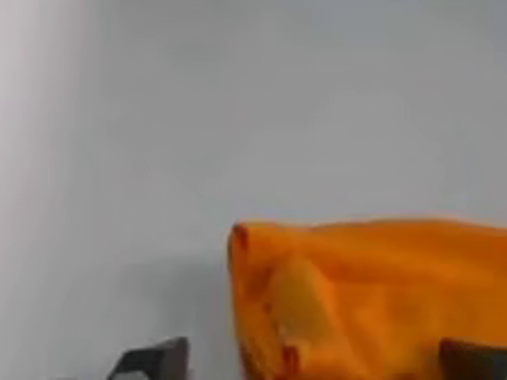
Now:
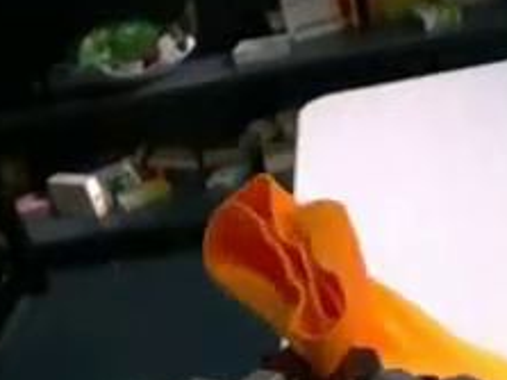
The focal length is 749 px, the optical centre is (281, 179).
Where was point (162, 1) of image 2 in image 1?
out of view
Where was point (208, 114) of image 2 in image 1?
out of view
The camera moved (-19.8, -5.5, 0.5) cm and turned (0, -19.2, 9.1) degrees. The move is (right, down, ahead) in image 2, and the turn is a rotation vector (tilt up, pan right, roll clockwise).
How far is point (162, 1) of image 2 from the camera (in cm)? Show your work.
Match in image 1: out of view, so can't triangulate
Depth: about 191.3 cm
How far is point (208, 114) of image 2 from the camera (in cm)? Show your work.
Match in image 1: out of view, so can't triangulate
Depth: about 207.7 cm
